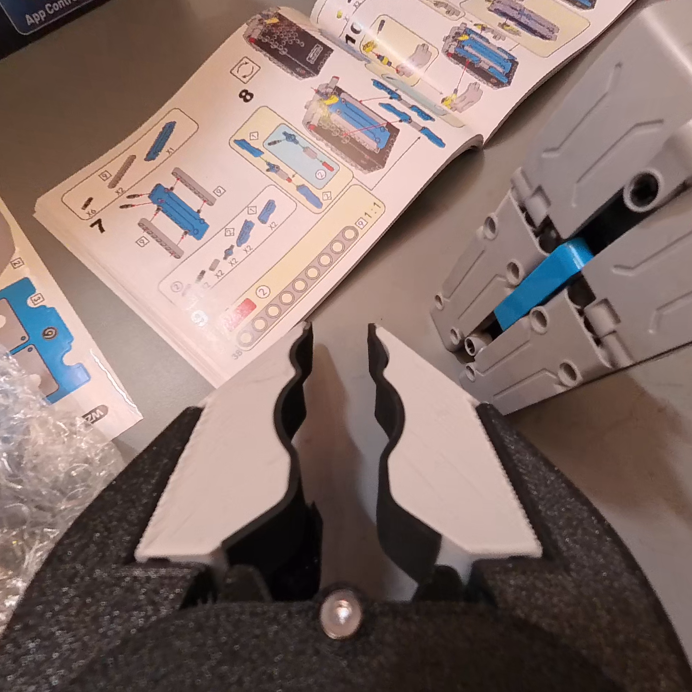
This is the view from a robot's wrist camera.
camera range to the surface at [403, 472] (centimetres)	7.6
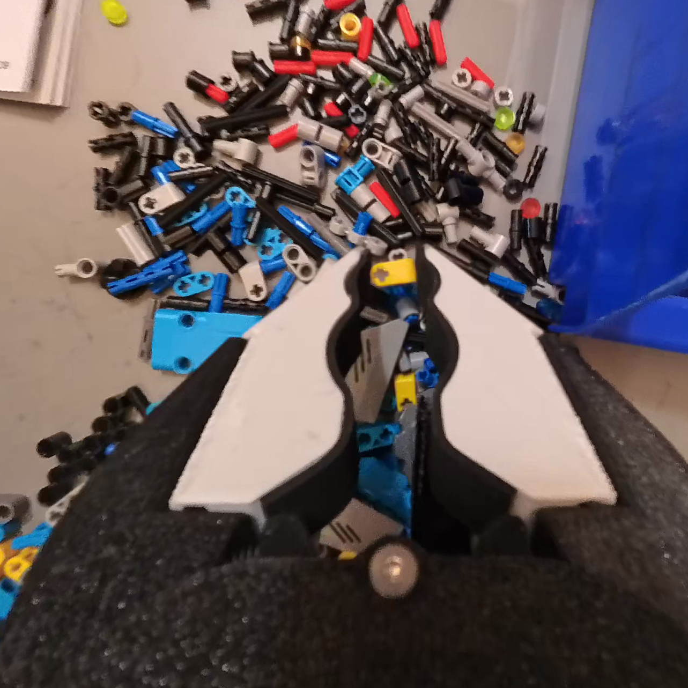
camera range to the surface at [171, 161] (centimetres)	16.8
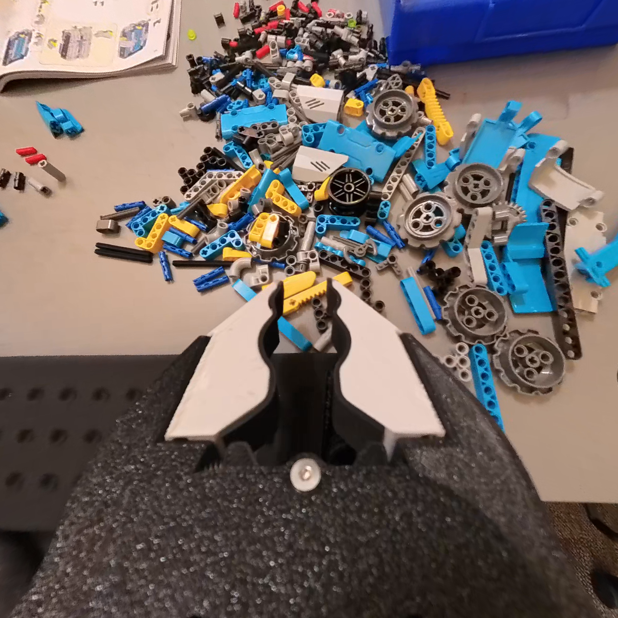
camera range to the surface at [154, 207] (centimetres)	21.2
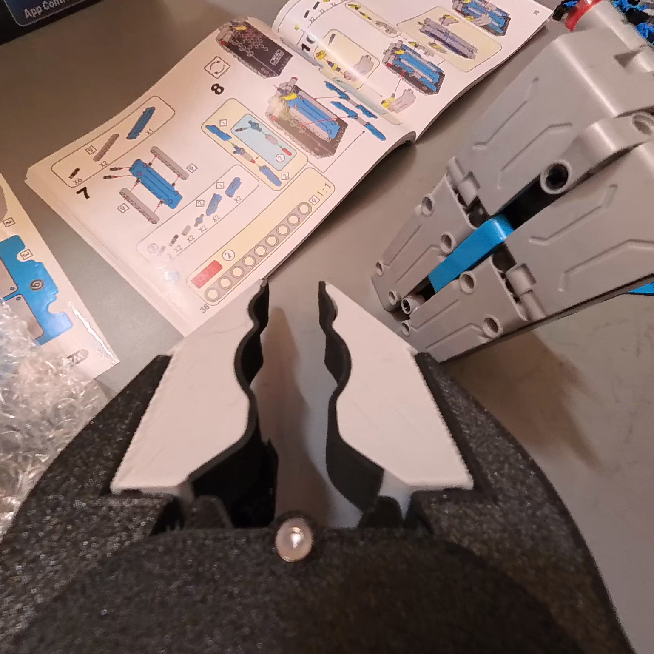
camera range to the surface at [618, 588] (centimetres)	15.7
